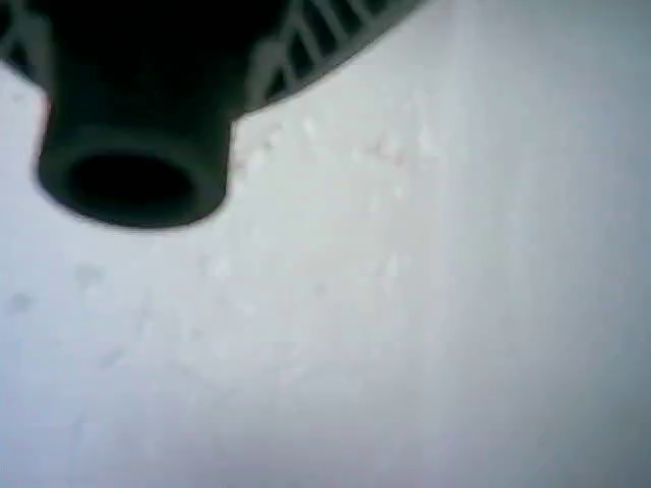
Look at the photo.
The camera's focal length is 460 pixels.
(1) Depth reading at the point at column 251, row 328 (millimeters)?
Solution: 225 mm
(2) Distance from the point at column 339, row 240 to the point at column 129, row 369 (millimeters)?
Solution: 124 mm
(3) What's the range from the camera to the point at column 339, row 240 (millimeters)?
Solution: 214 mm
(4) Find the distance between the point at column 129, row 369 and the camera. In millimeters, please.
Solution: 230 mm
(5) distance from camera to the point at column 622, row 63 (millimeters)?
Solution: 194 mm
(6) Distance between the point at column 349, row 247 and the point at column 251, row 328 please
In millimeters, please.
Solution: 63 mm
